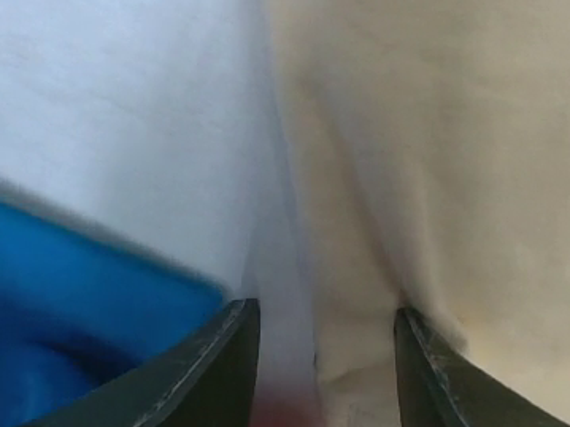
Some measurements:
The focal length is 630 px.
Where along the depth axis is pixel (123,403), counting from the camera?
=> I'd estimate 8.7 cm.
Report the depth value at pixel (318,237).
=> Depth: 13.5 cm.
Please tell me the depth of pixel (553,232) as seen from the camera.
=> The camera is 12.5 cm from pixel (553,232).
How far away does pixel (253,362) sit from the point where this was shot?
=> Close to 14.4 cm.
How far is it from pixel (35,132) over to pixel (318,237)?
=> It's about 6.2 cm.
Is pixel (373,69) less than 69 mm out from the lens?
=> No
